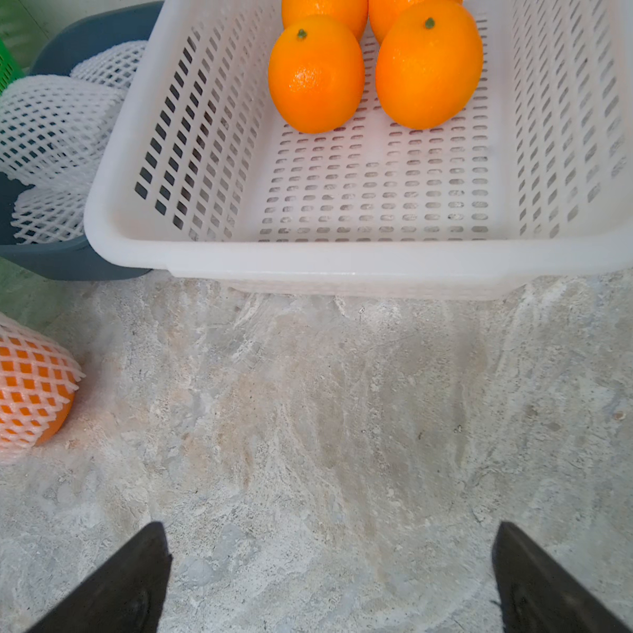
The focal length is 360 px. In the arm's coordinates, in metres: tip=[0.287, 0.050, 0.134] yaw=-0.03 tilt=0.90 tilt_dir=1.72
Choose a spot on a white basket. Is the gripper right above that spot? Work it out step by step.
White basket: pixel (381, 262)
Spot straight below the gripper: (373, 521)
Offset right in the picture ≈ 0.017 m
Offset up in the picture ≈ 0.093 m
Picture right, in the arm's axes = (cos(yaw), sin(yaw)) = (cos(-0.03), sin(-0.03)) = (1.000, -0.030)
Picture up, in the arm's axes = (-sin(yaw), cos(yaw)) = (0.030, 1.000)
Move = offset right × picture right + offset up × picture up = 0.017 × (1.000, -0.030) + 0.093 × (0.030, 1.000) = (0.020, 0.092) m
Goal = tip + move = (0.287, 0.050) + (0.020, 0.092) = (0.307, 0.142) m
Length of the move = √(0.020² + 0.092²) = 0.094 m
Lined up (within 0.02 m)? 0.094 ≥ 0.02, so no
